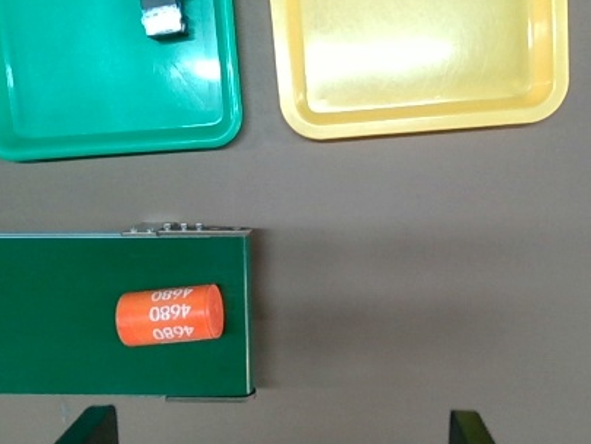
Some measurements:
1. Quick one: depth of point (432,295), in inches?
Approx. 22.1 in
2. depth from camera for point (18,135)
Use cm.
Approx. 57.2 cm
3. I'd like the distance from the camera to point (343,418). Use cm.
Approx. 58.8 cm
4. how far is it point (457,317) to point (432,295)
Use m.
Approx. 0.034 m
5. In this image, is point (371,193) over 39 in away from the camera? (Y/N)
N
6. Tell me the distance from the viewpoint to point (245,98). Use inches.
Approx. 21.7 in
